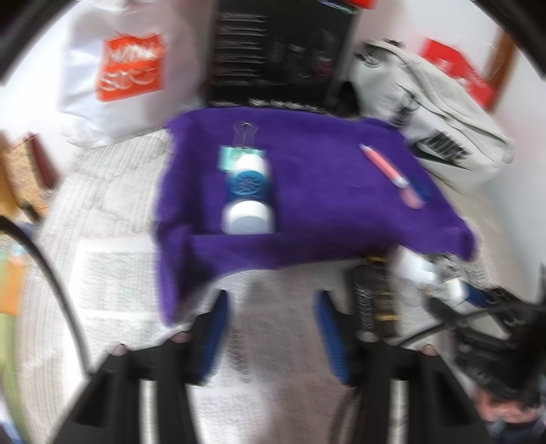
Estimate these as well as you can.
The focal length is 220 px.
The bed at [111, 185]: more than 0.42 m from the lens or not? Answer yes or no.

No

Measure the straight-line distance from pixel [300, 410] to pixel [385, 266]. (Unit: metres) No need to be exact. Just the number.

0.14

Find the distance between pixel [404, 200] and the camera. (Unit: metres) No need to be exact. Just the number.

0.25

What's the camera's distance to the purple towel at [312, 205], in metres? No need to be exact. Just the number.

0.21

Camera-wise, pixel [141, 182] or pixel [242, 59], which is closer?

pixel [141, 182]

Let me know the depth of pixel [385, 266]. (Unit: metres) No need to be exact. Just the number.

0.18

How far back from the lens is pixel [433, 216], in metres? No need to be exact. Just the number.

0.24

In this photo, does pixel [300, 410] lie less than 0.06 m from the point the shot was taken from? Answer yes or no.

No

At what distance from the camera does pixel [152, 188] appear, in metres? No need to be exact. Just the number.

0.20

